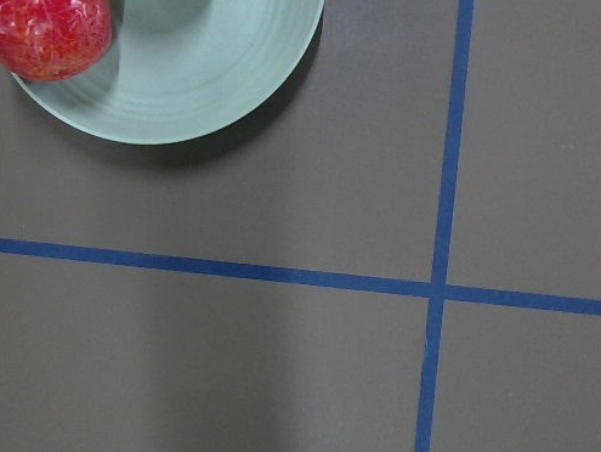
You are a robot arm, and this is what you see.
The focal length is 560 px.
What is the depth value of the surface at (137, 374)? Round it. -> Looking through the camera, the surface at (137, 374) is about 39 centimetres away.
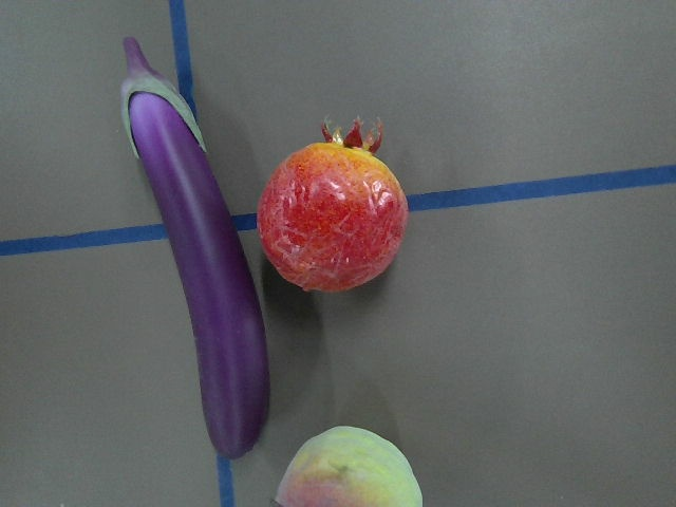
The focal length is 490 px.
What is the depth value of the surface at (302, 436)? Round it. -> Looking through the camera, the surface at (302, 436) is about 31 centimetres away.
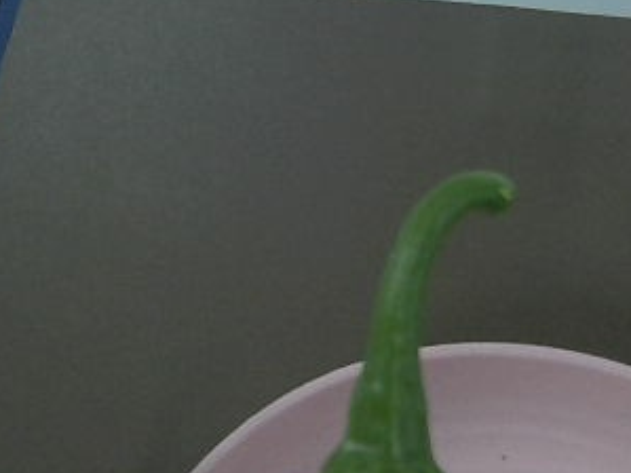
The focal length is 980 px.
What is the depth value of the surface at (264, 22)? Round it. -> Looking through the camera, the surface at (264, 22) is about 31 centimetres away.
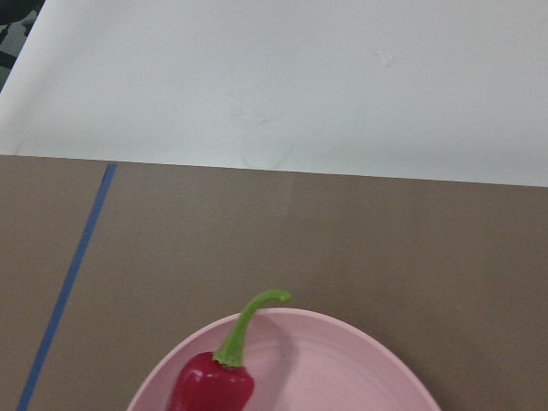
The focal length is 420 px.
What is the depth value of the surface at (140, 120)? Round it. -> Looking through the camera, the surface at (140, 120) is about 52 centimetres away.
